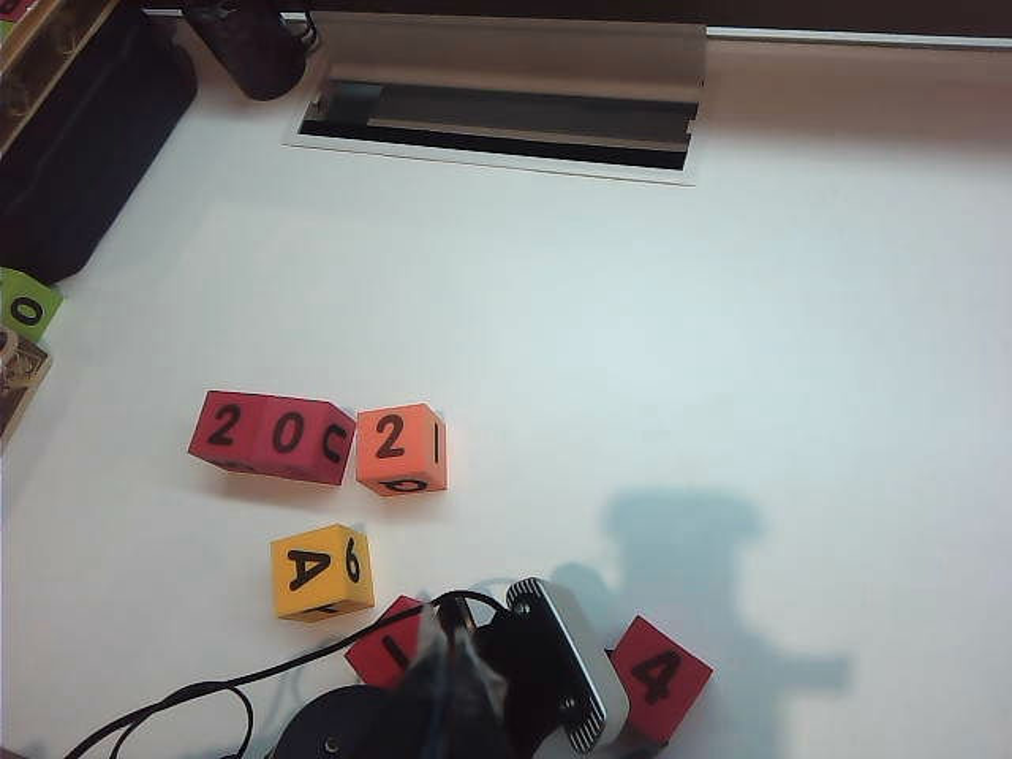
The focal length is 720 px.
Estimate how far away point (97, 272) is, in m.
0.689
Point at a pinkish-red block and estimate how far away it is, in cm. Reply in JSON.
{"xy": [661, 675], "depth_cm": 40.9}
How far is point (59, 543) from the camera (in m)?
0.583
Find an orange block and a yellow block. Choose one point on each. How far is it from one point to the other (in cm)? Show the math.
Orange block: at (402, 438), depth ≈ 50.0 cm
Yellow block: at (321, 565), depth ≈ 47.7 cm
Gap in the image plane ≈ 9.5 cm
Depth gap = 50.0 − 47.7 = 2.3 cm
Distance = √(gap in the image plane² + depth gap²) = √(9.5² + 2.3²) = 9.8 cm
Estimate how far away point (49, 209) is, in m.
0.643
